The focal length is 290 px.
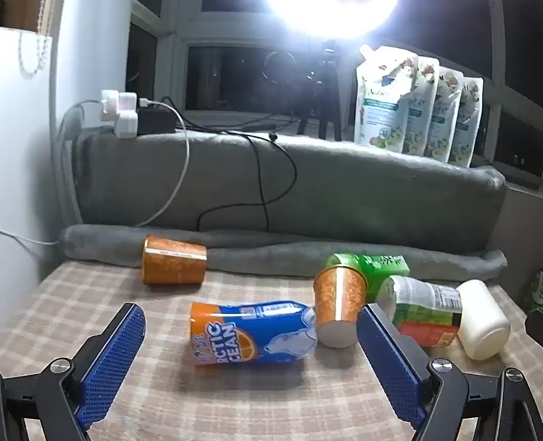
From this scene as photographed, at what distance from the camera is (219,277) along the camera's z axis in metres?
0.413

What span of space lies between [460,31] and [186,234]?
154.9cm

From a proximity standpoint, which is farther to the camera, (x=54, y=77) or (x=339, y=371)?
(x=54, y=77)

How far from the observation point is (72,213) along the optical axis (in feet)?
1.396

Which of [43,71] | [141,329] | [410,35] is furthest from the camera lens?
[410,35]

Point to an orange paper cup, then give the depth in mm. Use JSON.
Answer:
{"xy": [337, 306], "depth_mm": 298}

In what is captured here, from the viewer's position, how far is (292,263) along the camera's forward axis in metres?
0.427

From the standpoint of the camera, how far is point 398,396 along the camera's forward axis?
2.70 inches

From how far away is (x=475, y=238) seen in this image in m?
0.486

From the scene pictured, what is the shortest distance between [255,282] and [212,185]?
0.159 m

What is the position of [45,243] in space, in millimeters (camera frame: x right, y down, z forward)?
(-382, 37, 375)

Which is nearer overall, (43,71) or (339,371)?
(339,371)

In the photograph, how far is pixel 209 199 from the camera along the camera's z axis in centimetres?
43.6

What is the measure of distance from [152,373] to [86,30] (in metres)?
0.614

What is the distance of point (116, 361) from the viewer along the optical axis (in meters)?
0.077

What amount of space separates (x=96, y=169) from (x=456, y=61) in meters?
1.517

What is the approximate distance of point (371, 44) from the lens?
1002 millimetres

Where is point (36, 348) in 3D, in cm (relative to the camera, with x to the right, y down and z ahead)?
(-26.5, 14.6, 22.0)
